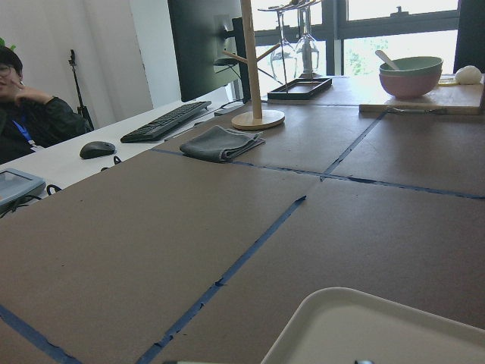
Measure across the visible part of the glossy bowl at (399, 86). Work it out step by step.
Actual size ≈ 5.2 cm
Edge pixels: (410, 75), (411, 98)
Size in the image = sqrt((411 - 410)^2 + (98 - 75)^2) = 23 px
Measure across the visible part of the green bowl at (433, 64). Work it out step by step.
Actual size ≈ 13.3 cm
Edge pixels: (380, 65), (441, 65)
Size in the image = 441 - 380 = 61 px
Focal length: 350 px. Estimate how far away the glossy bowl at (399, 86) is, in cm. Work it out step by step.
Depth = focal length * actual size / size in the image = 350 * 5.2 / 23 = 79.1 cm
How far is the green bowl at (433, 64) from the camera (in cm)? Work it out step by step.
Depth = focal length * actual size / size in the image = 350 * 13.3 / 61 = 76.3 cm
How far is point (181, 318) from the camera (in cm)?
30.6
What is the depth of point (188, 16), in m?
0.91
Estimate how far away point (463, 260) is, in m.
0.33
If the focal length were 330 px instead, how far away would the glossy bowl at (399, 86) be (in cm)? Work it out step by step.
Depth = focal length * actual size / size in the image = 330 * 5.2 / 23 = 74.6 cm
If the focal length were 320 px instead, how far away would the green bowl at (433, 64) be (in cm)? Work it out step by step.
Depth = focal length * actual size / size in the image = 320 * 13.3 / 61 = 69.8 cm
